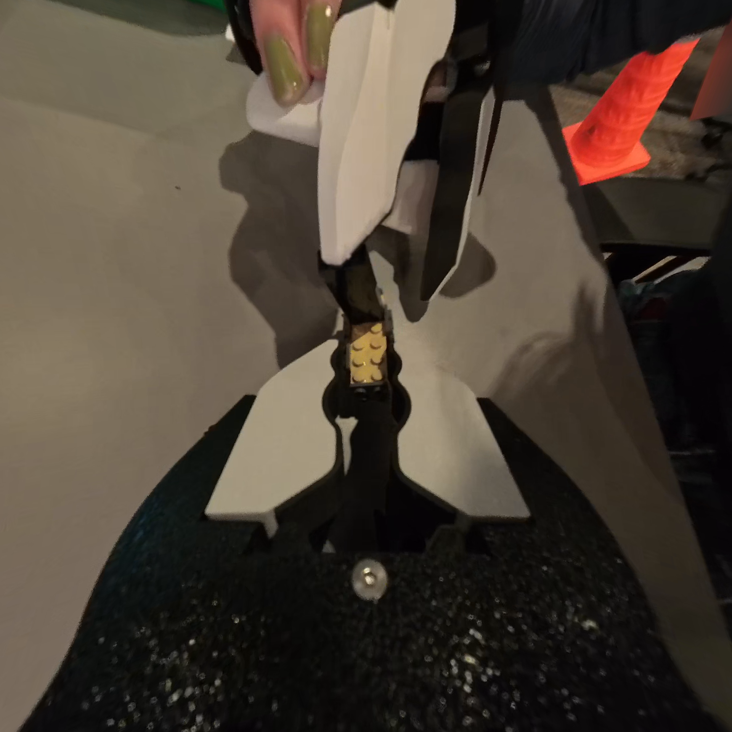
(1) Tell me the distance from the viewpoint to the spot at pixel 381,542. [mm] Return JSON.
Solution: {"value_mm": 130}
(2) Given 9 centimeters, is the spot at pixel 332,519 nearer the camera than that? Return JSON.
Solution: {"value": false}
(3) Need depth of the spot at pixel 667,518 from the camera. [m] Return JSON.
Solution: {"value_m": 0.154}
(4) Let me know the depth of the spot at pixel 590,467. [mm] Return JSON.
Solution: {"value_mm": 157}
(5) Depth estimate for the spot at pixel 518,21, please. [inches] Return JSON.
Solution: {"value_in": 5.0}
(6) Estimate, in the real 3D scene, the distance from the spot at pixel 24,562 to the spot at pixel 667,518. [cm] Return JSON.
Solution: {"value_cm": 27.6}
